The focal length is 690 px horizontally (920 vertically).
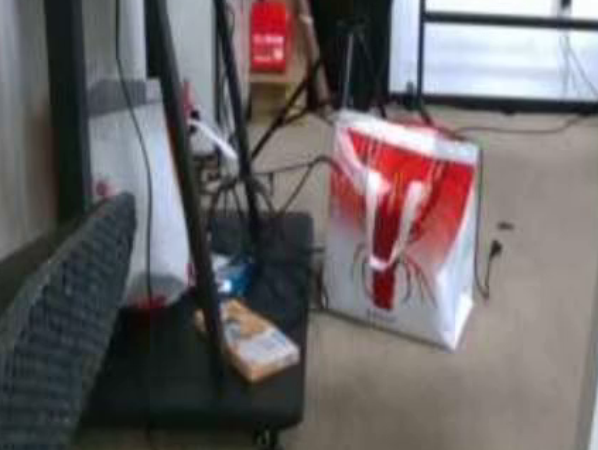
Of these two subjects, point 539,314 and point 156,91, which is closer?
point 156,91

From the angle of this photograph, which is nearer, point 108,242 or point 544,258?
point 108,242

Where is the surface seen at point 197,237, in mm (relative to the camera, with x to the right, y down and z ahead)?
(-147, 13, 1031)

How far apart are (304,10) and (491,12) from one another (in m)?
0.772

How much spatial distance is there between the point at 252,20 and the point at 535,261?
1.289 m

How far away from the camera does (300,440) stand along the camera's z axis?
1.098 metres

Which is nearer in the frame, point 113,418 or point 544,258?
point 113,418

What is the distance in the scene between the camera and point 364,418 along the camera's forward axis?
3.760 ft

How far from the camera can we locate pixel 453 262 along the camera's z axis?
4.236 feet

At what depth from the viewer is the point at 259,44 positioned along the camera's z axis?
8.161ft

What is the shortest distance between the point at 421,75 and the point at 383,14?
241 mm

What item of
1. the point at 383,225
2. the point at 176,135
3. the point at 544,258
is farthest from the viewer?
the point at 544,258

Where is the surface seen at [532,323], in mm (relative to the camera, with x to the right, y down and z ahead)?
(487, 154, 1403)

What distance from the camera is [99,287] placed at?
4.07 inches

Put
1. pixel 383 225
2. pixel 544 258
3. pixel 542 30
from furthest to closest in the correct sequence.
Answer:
pixel 542 30, pixel 544 258, pixel 383 225

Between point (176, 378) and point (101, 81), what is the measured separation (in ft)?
1.387

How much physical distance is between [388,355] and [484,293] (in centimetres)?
33.9

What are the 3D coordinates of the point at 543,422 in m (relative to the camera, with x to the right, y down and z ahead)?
(0.411, 0.248, 1.131)

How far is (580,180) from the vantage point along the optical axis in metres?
2.161

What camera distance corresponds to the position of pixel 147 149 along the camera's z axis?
1.119m

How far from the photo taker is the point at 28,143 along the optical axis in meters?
1.052

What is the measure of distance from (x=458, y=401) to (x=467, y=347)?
15.9cm

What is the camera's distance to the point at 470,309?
1460 mm
